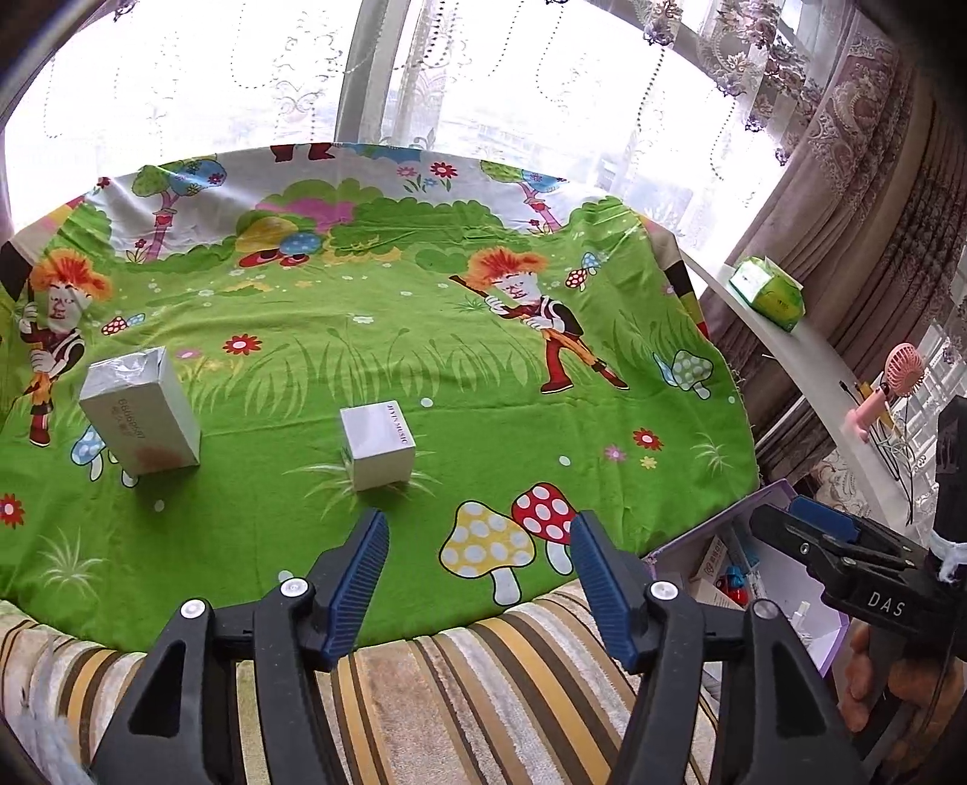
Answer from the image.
the small white cube box at (378,445) width, estimated (cm):
4.2
the green cartoon cloth at (423,375) depth (from camera) (cm):
32.6
camera proximity the small white cube box at (378,445) vs the striped cushion at (472,695):
striped cushion
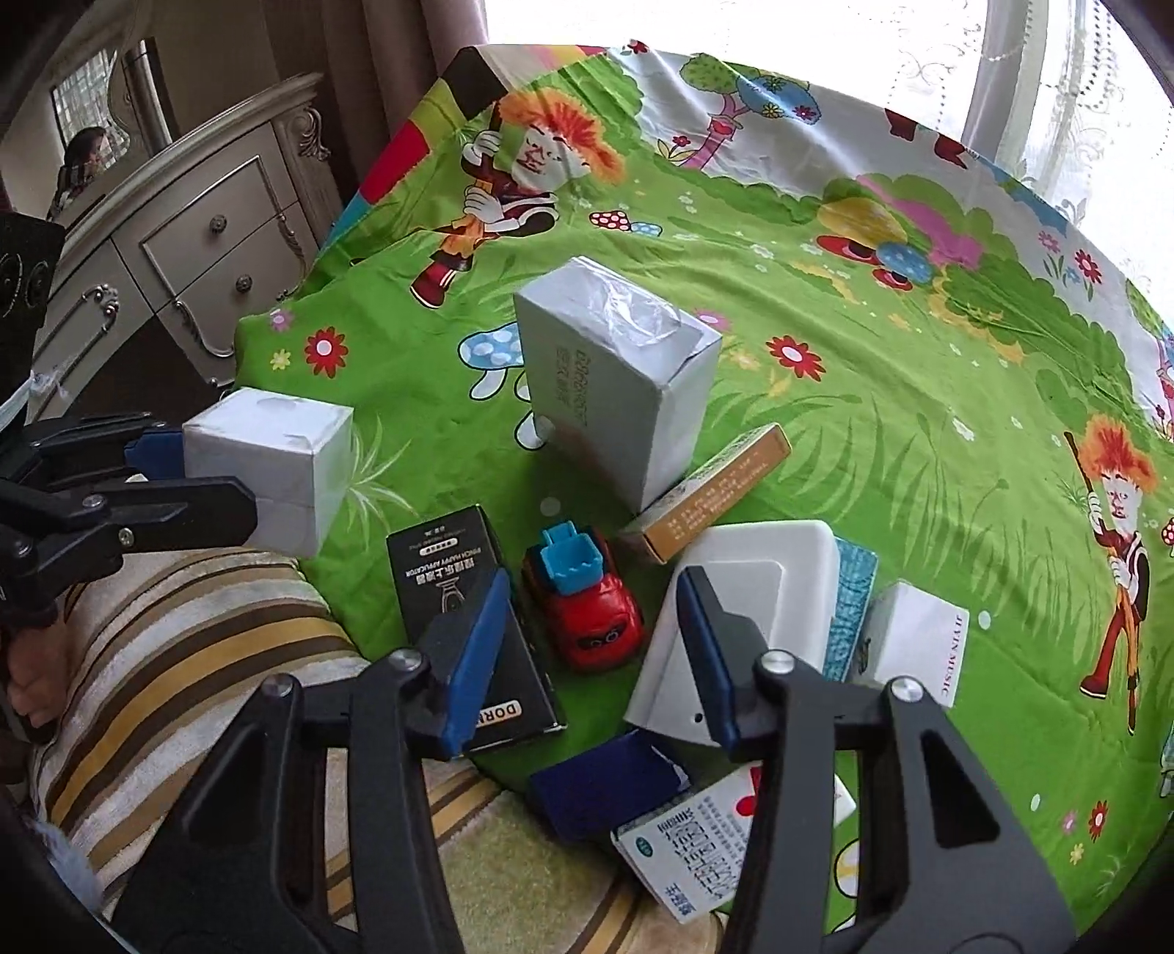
the red toy car at (587,609) width, estimated (cm):
3.0
the dark blue box at (602,792) depth (from camera) (cm):
11.5
camera proximity the big white box at (624,382) vs the small white cube box at (268,466):
small white cube box
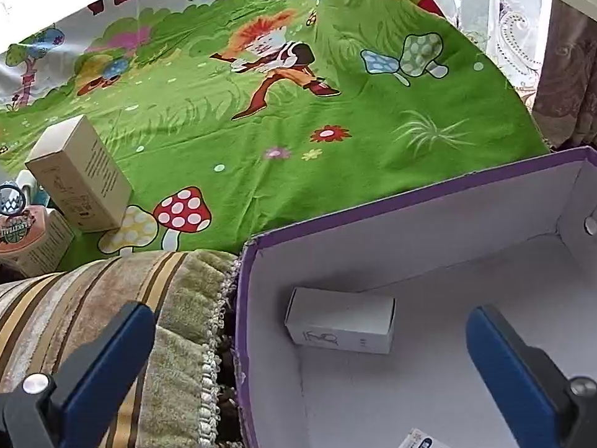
the white carton at (340,320) depth (from camera) (cm):
28.5
